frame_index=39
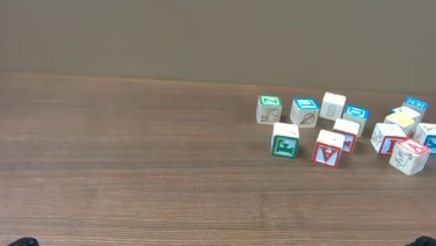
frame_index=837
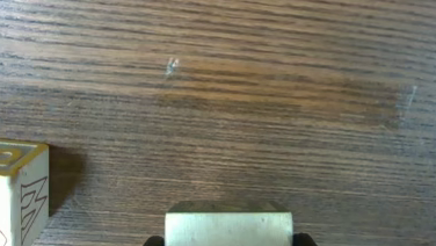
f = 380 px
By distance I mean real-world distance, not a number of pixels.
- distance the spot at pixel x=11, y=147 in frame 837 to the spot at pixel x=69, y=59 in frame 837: 3.5 cm.
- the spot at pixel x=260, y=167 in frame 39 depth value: 43.1 cm.
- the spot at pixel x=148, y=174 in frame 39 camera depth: 40.4 cm.
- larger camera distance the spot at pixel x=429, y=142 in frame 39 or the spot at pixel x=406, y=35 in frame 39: The spot at pixel x=406, y=35 in frame 39.
